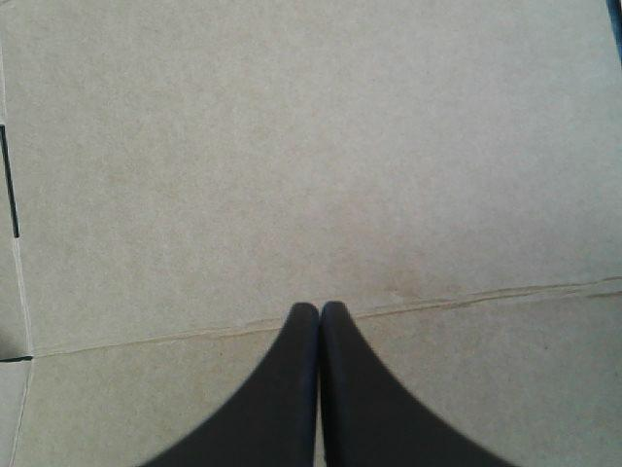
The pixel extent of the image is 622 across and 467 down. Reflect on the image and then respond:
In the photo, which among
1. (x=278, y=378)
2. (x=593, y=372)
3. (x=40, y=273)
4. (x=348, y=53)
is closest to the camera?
(x=278, y=378)

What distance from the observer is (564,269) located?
166mm

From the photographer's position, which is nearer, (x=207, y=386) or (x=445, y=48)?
(x=445, y=48)

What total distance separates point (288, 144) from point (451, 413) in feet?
0.399

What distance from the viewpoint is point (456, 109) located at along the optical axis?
0.179 meters

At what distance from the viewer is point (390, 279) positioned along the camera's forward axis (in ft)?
0.612

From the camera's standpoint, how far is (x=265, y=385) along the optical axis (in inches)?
3.20

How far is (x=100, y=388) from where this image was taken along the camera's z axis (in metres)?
0.230

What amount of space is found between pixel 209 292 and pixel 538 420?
0.449 feet

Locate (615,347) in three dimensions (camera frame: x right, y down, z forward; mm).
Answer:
(101, 45, 160)

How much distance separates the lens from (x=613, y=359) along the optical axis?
0.160 metres

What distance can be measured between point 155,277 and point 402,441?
180mm

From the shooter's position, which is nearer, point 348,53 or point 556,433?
point 556,433

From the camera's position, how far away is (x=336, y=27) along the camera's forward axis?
19.6 centimetres

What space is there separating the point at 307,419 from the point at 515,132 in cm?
13.8

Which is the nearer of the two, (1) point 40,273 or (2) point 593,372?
(2) point 593,372

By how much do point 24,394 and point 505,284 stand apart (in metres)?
0.238

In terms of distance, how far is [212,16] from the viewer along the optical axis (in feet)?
0.706

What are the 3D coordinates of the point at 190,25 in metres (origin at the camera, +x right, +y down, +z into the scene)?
(-0.054, -0.084, 0.219)

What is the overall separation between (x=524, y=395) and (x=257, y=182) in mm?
130

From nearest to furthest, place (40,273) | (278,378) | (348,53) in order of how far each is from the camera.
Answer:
(278,378) → (348,53) → (40,273)

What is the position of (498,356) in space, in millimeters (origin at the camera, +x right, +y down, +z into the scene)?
(67, 52, 172)

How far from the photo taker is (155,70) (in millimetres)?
225
